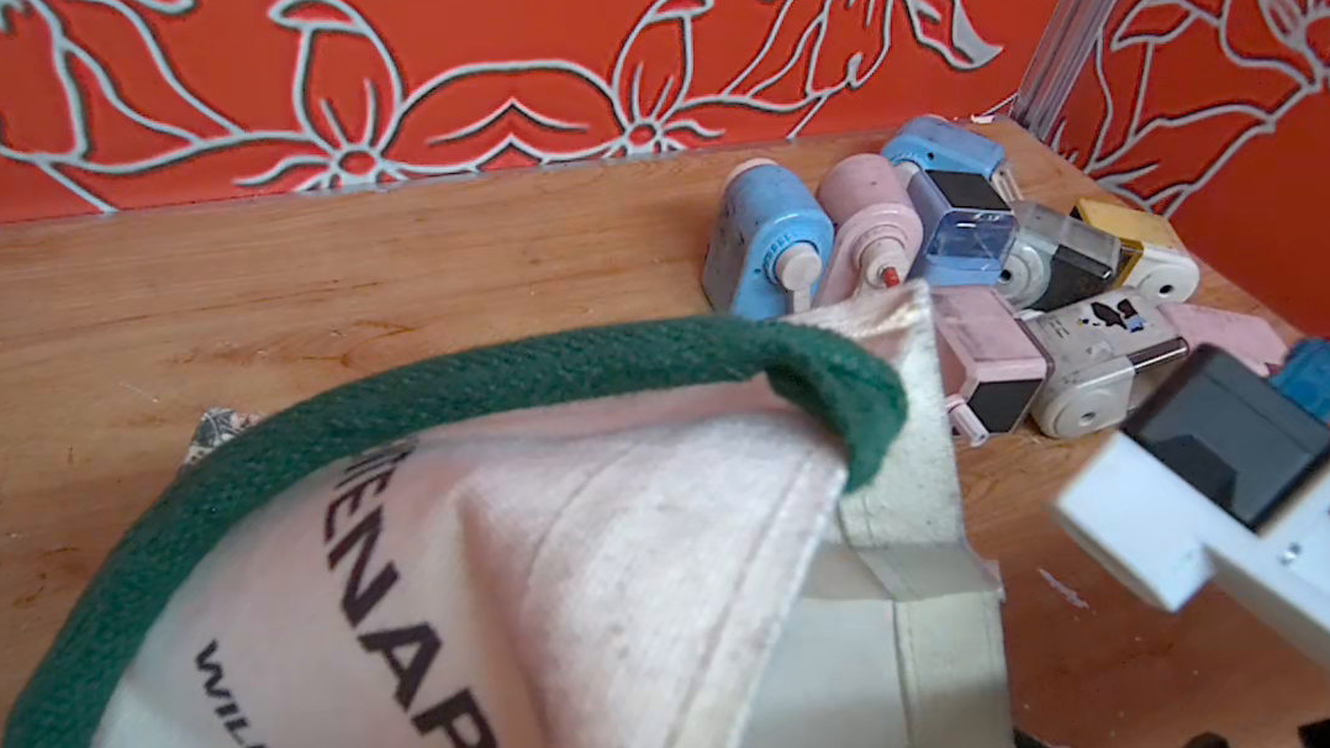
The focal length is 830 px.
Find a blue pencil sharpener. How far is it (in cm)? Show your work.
Pixel: (774, 241)
Edges: (716, 229), (828, 258)
Apparent span = √((828 − 716)² + (258 − 229)²) = 116 px
Actual span ≈ 6.9 cm
Distance = focal length × actual span / apparent span = 830 × 6.9 / 116 = 49.4 cm
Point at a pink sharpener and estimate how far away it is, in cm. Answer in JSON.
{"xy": [865, 194], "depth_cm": 50.2}
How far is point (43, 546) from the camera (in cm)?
35.2
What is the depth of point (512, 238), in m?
0.56
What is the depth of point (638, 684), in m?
0.09
